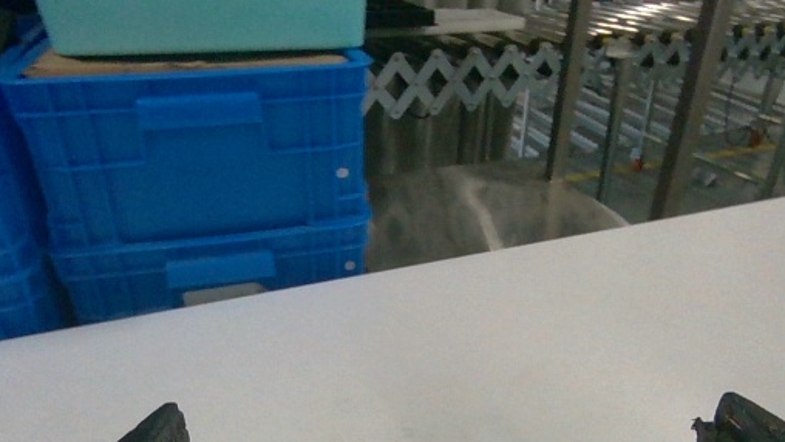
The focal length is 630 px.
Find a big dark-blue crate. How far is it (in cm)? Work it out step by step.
Position in the image: (173, 155)
Opposite edges: (35, 163), (362, 138)
Size in pixels = √((362 - 35)² + (163 - 138)²) = 328 px
Actual size ≈ 29.3 cm
Distance from the camera = focal length × actual size / size in pixels = 630 × 29.3 / 328 = 56.3 cm
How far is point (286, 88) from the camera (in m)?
0.570
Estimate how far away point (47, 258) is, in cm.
58.5
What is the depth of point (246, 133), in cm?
57.8
